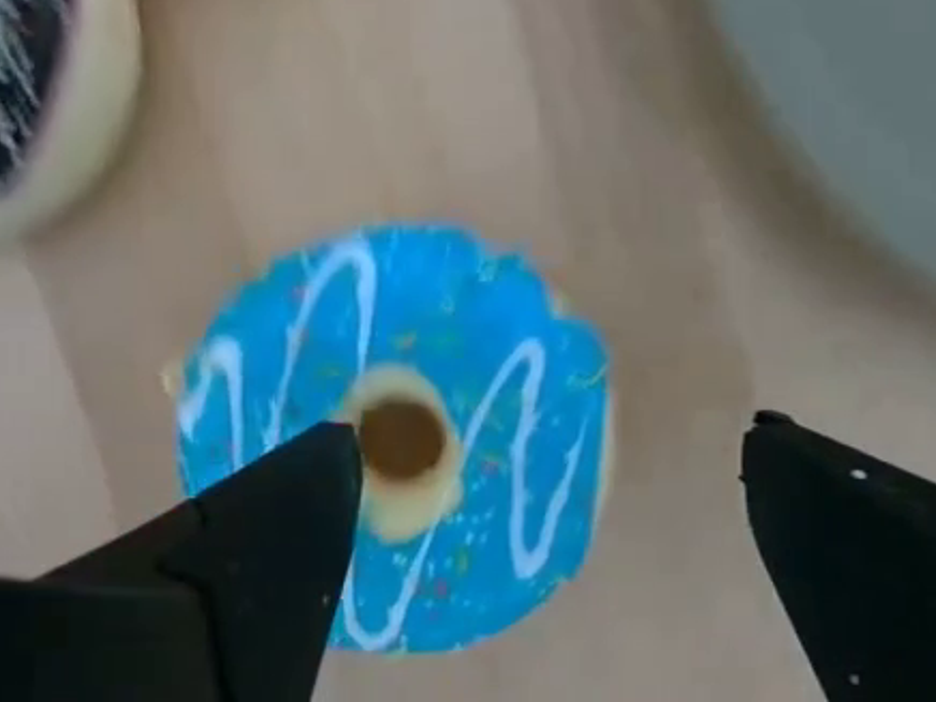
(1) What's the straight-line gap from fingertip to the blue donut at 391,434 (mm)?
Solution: 28
